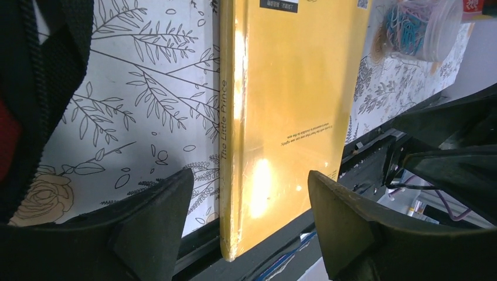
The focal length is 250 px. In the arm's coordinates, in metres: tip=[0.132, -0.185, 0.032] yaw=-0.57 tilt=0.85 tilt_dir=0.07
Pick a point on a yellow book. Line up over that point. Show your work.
Yellow book: at (292, 40)
Going straight down, the gripper lands at: (232, 167)
Gap right in the picture ≈ 0.049 m
Gap up in the picture ≈ 0.074 m
Picture right, in the arm's axes = (cos(yaw), sin(yaw)) = (cos(-0.57), sin(-0.57)) = (0.842, -0.540)
Picture up, in the arm's axes = (-sin(yaw), cos(yaw)) = (0.540, 0.842)
Move = gap right × picture right + gap up × picture up = 0.049 × (0.842, -0.540) + 0.074 × (0.540, 0.842) = (0.081, 0.036) m
New position = tip + move = (0.132, -0.185) + (0.081, 0.036) = (0.213, -0.149) m
Length of the move = √(0.081² + 0.036²) = 0.089 m
Lined up before moving (within 0.02 m)? 0.089 ≥ 0.02, so no
